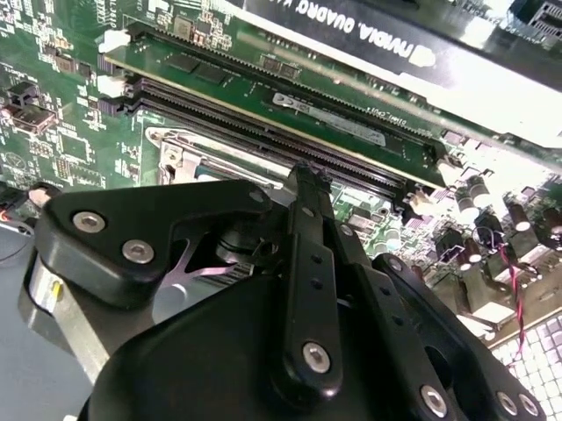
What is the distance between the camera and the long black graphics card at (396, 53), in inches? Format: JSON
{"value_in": 2.7}
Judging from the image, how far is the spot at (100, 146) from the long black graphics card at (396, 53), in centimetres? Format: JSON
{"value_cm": 17.2}
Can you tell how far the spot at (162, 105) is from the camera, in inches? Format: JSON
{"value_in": 6.3}
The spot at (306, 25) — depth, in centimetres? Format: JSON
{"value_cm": 6.8}
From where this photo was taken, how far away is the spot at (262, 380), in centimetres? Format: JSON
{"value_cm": 6.2}
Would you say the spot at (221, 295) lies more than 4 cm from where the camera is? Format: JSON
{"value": true}
